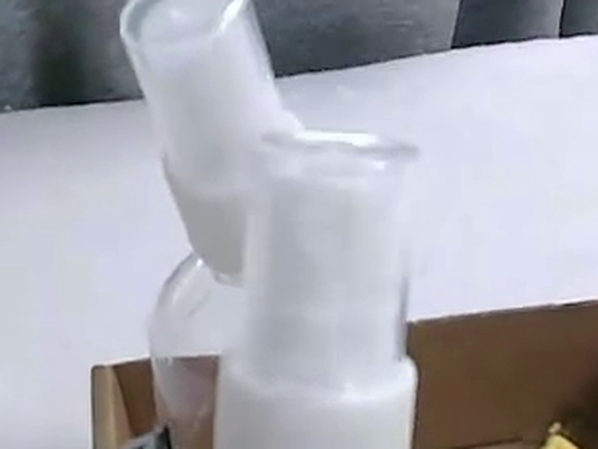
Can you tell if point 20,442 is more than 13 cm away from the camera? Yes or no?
Yes

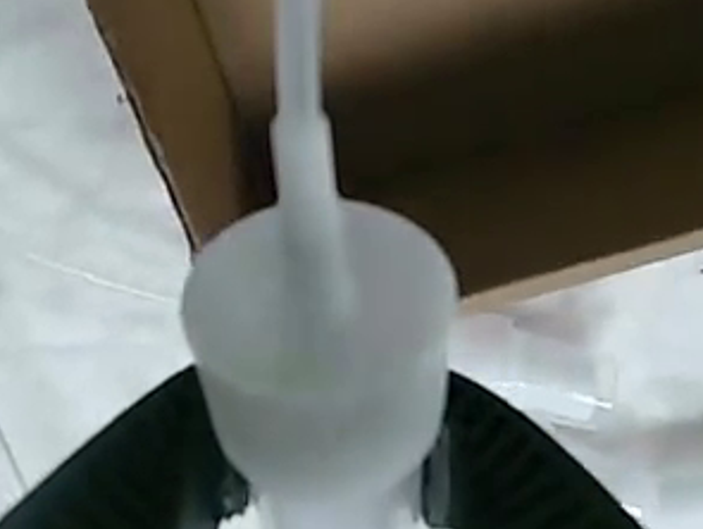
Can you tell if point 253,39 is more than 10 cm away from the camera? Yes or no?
Yes

